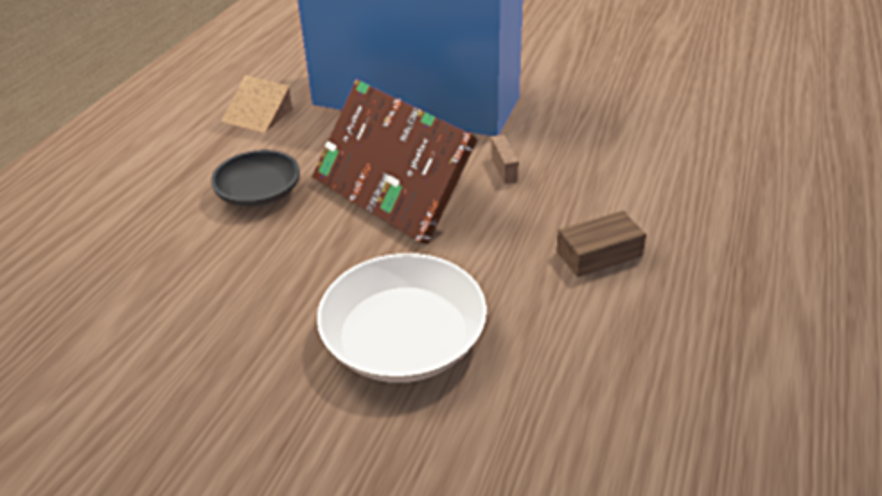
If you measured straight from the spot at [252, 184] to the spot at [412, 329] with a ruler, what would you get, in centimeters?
29
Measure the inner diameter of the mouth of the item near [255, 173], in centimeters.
9
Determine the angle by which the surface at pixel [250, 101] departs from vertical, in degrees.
60
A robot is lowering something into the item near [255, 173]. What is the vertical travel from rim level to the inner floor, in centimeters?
2
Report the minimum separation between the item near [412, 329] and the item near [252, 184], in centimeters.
16
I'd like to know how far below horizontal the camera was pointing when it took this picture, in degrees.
41
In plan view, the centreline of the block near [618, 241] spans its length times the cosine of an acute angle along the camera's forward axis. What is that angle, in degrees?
69
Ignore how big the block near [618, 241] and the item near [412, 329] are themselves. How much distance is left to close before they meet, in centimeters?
11
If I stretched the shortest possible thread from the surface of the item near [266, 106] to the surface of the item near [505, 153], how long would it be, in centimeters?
28
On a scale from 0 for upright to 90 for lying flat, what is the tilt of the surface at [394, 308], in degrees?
90
